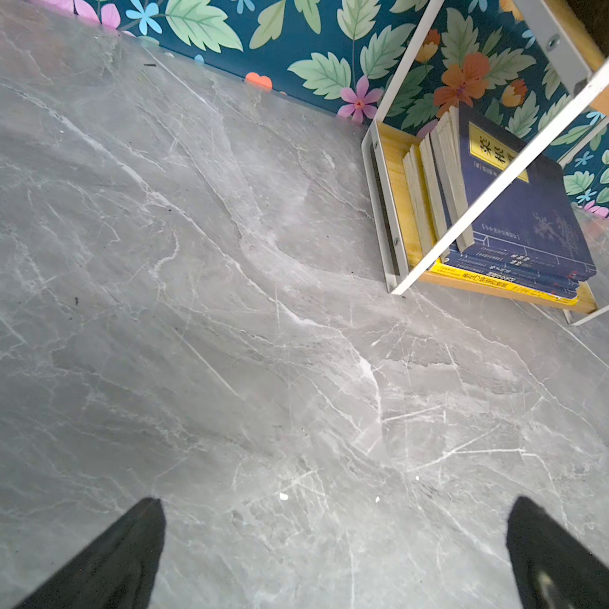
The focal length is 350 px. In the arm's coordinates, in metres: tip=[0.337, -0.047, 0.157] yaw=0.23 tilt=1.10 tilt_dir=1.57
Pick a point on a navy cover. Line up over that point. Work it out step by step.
Navy cover: pixel (525, 217)
Where the gripper would land: (234, 548)
Gap right in the image ≈ 0.221 m
Gap up in the image ≈ 0.252 m
Image right, in the arm's axes = (cos(yaw), sin(yaw)) = (cos(0.23), sin(0.23)) = (0.974, 0.228)
Image up, in the arm's axes = (-sin(yaw), cos(yaw)) = (-0.228, 0.974)
Move = gap right × image right + gap up × image up = 0.221 × (0.974, 0.228) + 0.252 × (-0.228, 0.974) = (0.158, 0.296) m
Goal = tip + move = (0.337, -0.047) + (0.158, 0.296) = (0.495, 0.249) m
Distance to move = √(0.158² + 0.296²) = 0.336 m
Already lined up (within 0.02 m)? 0.336 ≥ 0.02, so no
